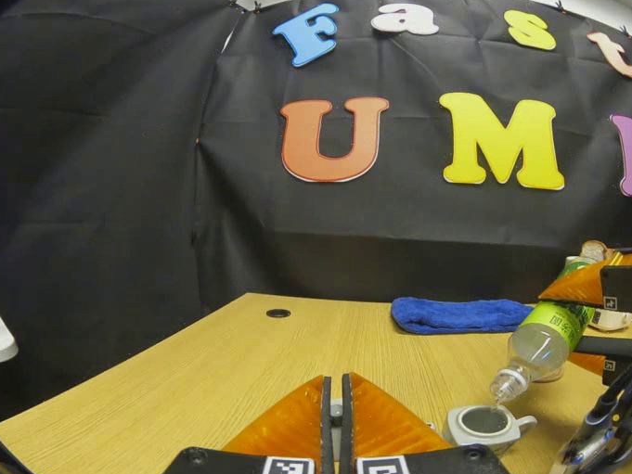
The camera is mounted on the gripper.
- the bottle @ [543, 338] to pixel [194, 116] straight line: 103.7 cm
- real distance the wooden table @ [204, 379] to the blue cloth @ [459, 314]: 49.9 cm
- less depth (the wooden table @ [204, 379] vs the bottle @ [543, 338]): The bottle
